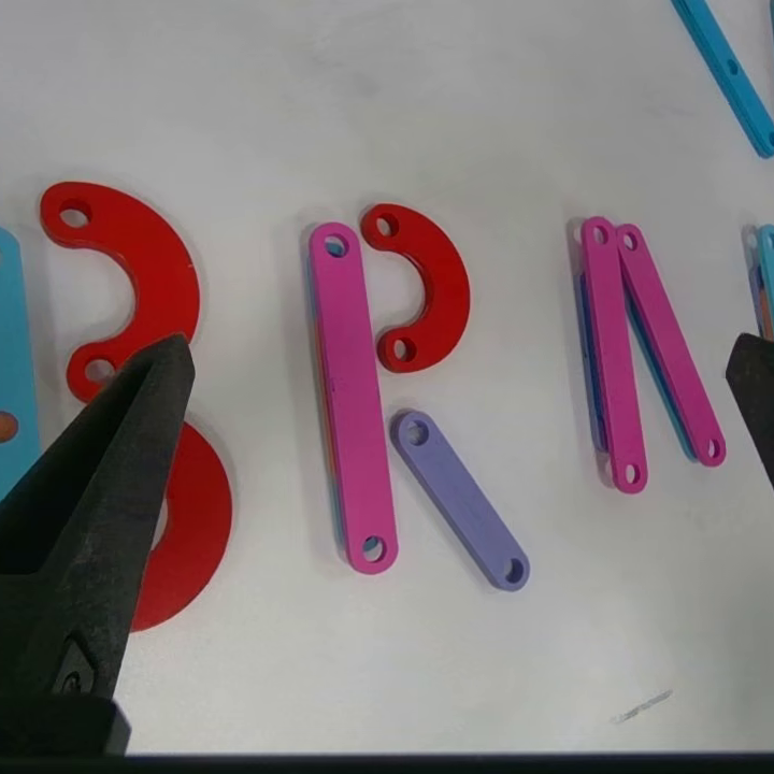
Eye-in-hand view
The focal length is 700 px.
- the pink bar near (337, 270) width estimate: 0.021 m
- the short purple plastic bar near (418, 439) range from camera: 0.278 m
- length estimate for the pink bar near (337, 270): 0.131 m
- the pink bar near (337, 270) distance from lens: 0.261 m
